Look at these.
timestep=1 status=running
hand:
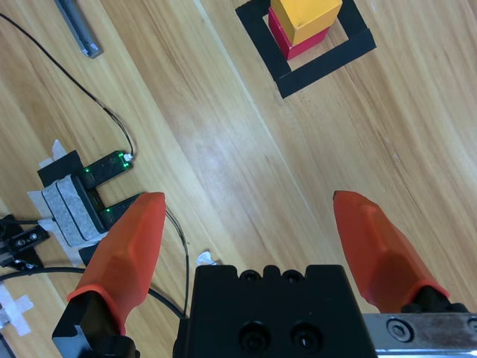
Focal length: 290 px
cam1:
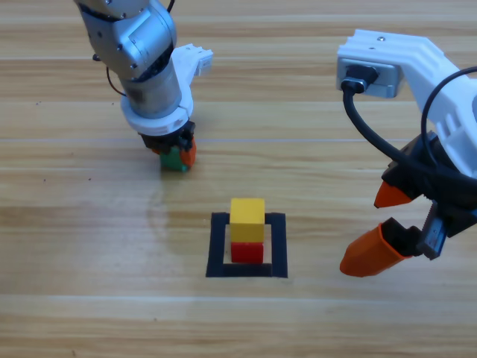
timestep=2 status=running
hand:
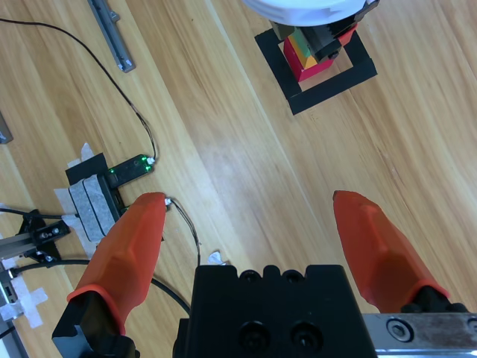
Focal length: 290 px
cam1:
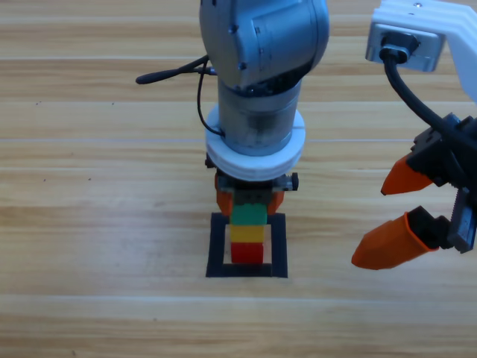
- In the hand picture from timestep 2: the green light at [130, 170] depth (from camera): 35 cm
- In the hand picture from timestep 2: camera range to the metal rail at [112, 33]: 34 cm
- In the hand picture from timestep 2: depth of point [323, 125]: 33 cm
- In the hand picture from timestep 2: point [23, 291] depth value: 38 cm
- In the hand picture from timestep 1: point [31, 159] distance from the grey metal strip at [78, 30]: 16 cm
